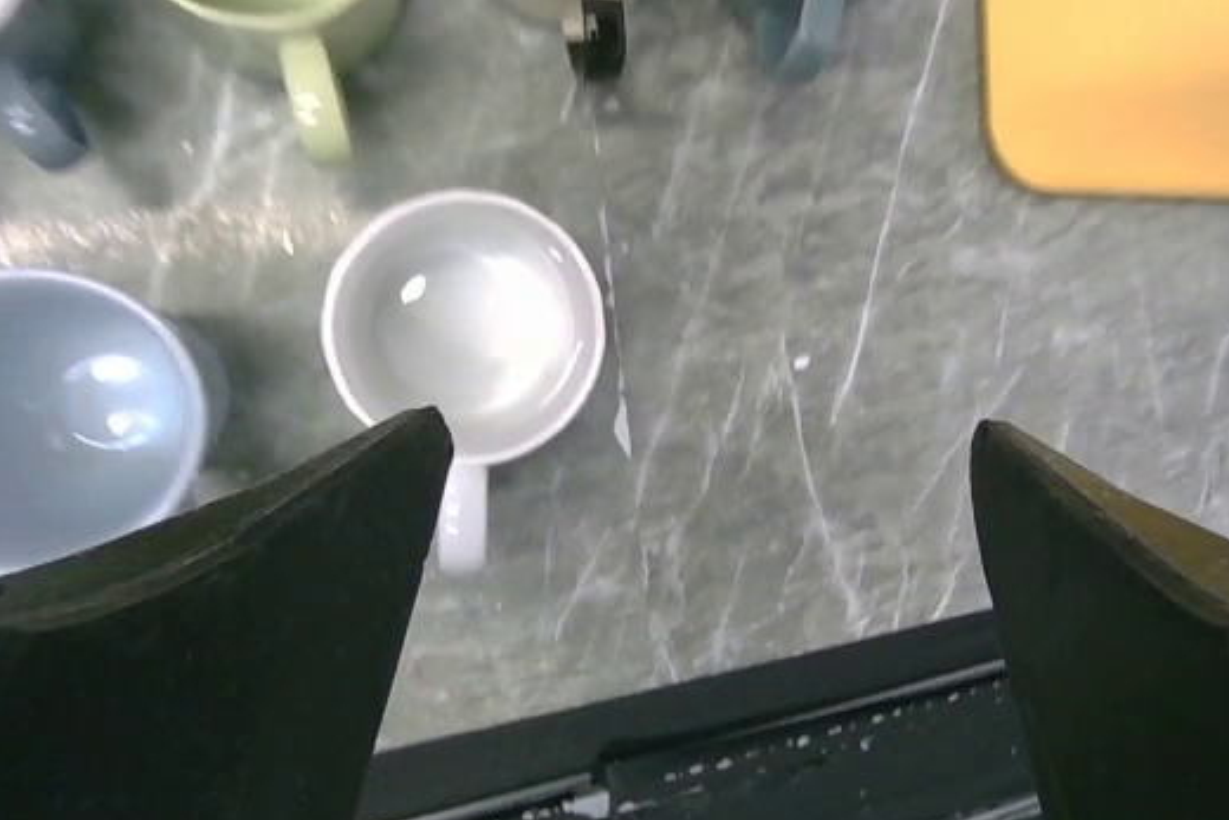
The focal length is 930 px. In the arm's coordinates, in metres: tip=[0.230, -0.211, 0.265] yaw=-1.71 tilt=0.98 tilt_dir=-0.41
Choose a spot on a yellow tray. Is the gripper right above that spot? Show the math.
Yellow tray: at (1154, 69)
Spot straight below the gripper: (511, 393)
Offset right in the image ≈ 0.331 m
Offset up in the image ≈ 0.175 m
Image right, in the arm's axes = (cos(yaw), sin(yaw)) = (cos(-1.71), sin(-1.71)) = (-0.139, -0.990)
Image up, in the arm's axes = (-sin(yaw), cos(yaw)) = (0.990, -0.139)
Move = offset right × image right + offset up × image up = 0.331 × (-0.139, -0.990) + 0.175 × (0.990, -0.139) = (0.127, -0.352) m
Goal = tip + move = (0.230, -0.211) + (0.127, -0.352) = (0.357, -0.563) m
Distance to move = √(0.127² + (-0.352)²) = 0.374 m
Lined up (within 0.02 m)? 0.374 ≥ 0.02, so no
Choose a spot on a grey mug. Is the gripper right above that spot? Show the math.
Grey mug: at (34, 34)
Spot straight below the gripper: (511, 393)
Offset right in the image ≈ -0.151 m
Offset up in the image ≈ 0.108 m
Image right, in the arm's axes = (cos(yaw), sin(yaw)) = (cos(-1.71), sin(-1.71)) = (-0.139, -0.990)
Image up, in the arm's axes = (-sin(yaw), cos(yaw)) = (0.990, -0.139)
Move = offset right × image right + offset up × image up = -0.151 × (-0.139, -0.990) + 0.108 × (0.990, -0.139) = (0.128, 0.134) m
Goal = tip + move = (0.230, -0.211) + (0.128, 0.134) = (0.358, -0.077) m
Distance to move = √(0.128² + 0.134²) = 0.185 m
Lined up (within 0.02 m)? 0.185 ≥ 0.02, so no
